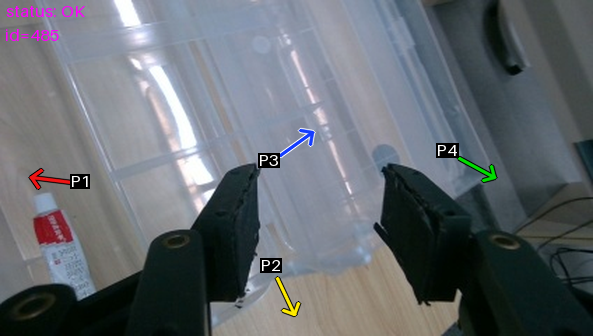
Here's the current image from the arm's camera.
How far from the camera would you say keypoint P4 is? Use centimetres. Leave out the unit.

140.0

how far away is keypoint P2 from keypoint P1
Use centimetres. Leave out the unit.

29.3

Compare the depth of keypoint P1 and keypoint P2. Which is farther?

keypoint P2

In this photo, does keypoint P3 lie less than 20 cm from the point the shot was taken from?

No.

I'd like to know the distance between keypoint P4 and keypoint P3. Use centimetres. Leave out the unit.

135.8

